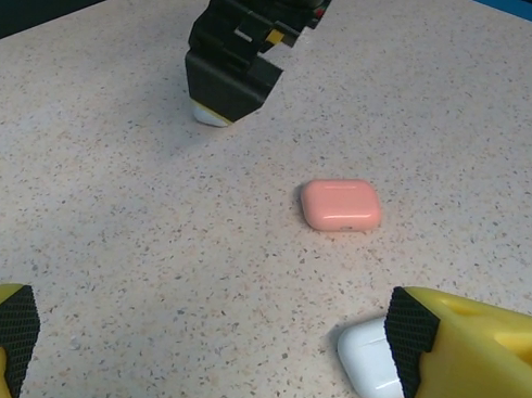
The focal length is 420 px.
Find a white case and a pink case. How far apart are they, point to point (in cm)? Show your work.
White case: at (366, 360), depth: about 24.8 cm
Pink case: at (341, 205), depth: about 32.5 cm
Offset in the image plane: about 8.3 cm
Depth offset = 32.5 - 24.8 = 7.7 cm
Distance = sqrt(offset in the image plane^2 + depth offset^2) = sqrt(8.3^2 + 7.7^2) = 11.3 cm
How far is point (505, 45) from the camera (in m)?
0.504
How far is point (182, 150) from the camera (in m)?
0.401
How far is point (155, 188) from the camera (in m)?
0.370
